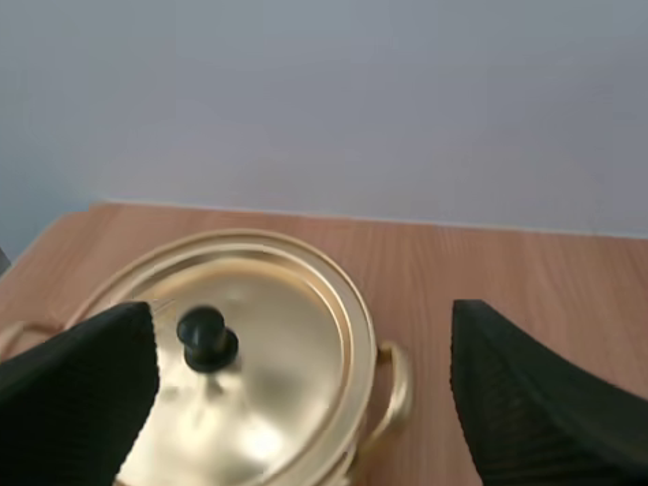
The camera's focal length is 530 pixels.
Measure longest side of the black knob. Approx. 33 mm.
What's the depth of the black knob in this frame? Approx. 246 mm.
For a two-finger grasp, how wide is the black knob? Approx. 22 mm.
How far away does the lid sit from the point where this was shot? Approx. 251 mm.
